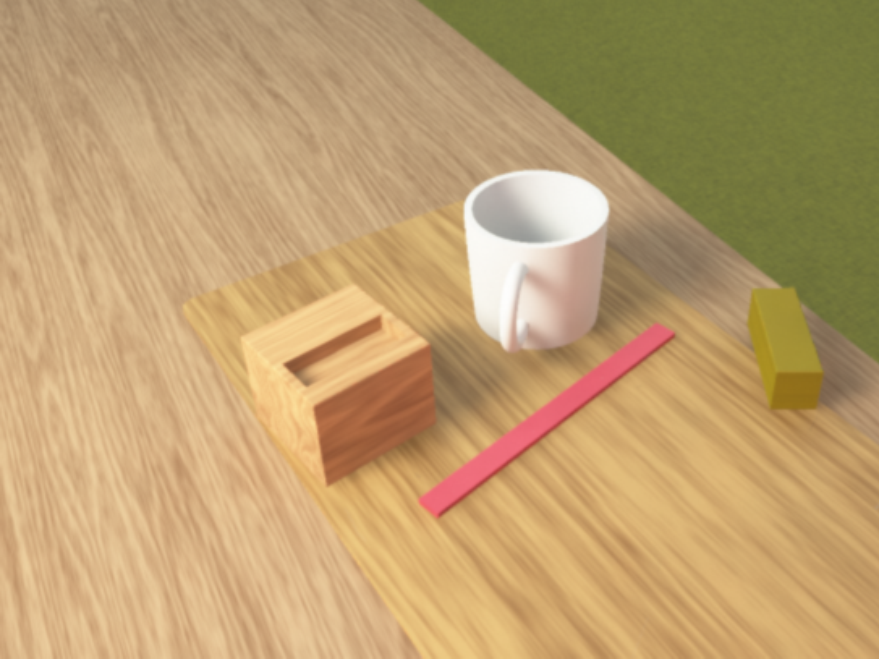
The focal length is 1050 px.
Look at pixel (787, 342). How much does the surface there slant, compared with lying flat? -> About 0°.
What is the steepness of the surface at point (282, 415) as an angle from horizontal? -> About 90°.
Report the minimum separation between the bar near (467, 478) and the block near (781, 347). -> About 48mm.
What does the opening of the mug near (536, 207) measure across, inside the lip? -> About 80mm.
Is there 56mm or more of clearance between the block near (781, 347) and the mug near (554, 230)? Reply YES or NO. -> YES.
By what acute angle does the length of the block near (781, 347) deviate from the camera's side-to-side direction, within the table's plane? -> About 86°.
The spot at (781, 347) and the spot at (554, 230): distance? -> About 171mm.
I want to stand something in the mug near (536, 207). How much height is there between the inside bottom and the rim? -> About 74mm.
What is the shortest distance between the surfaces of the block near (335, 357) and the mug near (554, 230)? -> About 48mm.
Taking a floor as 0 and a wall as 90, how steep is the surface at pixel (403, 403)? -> About 90°.
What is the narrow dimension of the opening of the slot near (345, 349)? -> About 25mm.
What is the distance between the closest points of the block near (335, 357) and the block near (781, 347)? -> About 195mm.
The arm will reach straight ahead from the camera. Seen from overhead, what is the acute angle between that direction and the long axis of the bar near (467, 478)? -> About 50°.
